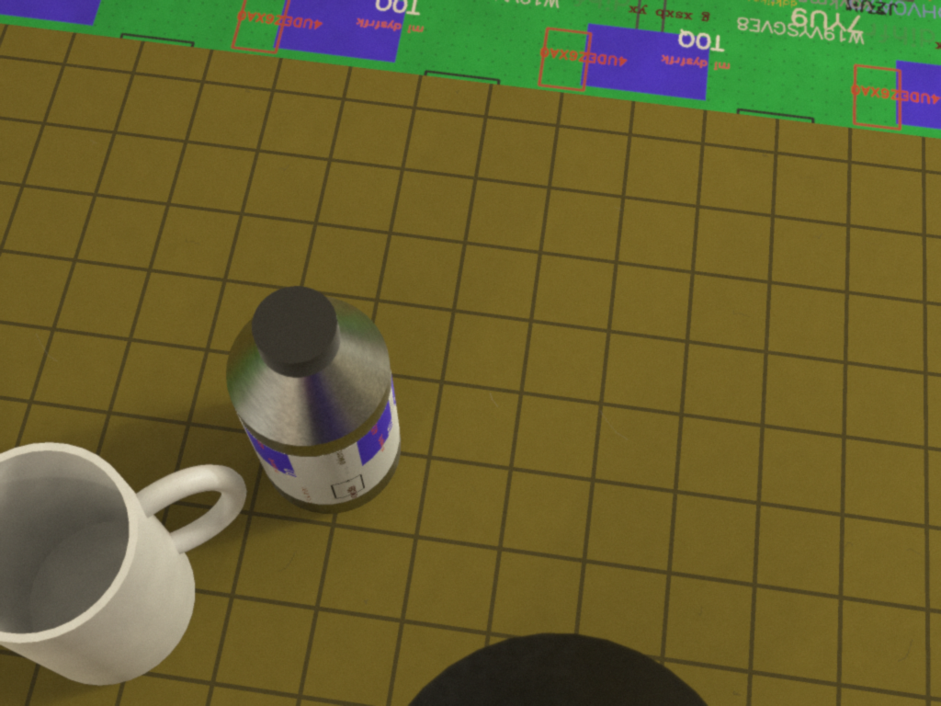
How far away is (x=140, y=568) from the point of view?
43.0 cm

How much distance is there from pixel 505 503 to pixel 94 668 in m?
0.183

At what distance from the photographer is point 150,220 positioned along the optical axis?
587 millimetres

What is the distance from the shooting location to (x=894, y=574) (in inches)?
20.45

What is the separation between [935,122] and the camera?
138.0 cm

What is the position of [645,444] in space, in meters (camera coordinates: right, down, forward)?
(0.079, 0.041, 0.543)

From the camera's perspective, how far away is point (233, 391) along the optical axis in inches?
17.72

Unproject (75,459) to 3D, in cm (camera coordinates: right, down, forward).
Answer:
(-14.5, 3.9, 44.1)

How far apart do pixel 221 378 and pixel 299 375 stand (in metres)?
0.140

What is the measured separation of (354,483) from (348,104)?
0.217 meters

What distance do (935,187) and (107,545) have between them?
1.413 ft

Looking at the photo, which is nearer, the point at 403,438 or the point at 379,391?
the point at 379,391

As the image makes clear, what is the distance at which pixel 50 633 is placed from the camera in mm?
409

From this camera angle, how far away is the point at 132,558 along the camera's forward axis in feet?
1.378

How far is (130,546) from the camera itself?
42.2 cm

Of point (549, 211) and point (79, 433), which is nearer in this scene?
point (79, 433)

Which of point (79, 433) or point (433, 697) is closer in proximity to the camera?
point (433, 697)
